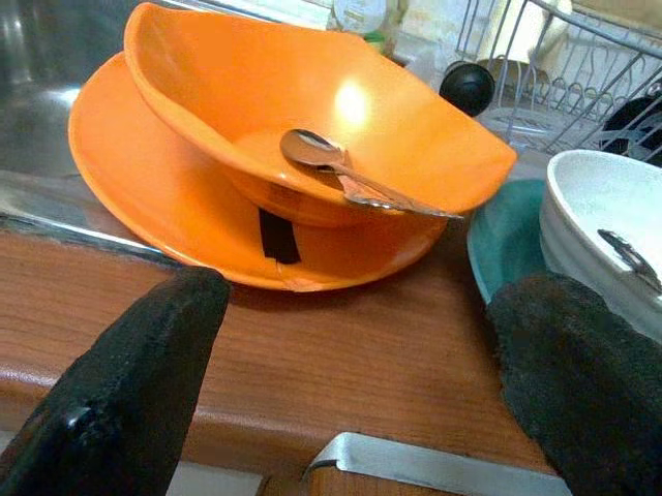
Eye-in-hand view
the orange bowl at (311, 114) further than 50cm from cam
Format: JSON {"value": false}
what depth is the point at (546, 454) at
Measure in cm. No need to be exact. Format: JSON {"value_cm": 8}
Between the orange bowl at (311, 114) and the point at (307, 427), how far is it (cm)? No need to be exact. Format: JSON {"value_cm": 20}
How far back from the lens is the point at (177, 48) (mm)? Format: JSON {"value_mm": 211}
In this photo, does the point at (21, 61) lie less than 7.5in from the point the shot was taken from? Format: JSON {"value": false}
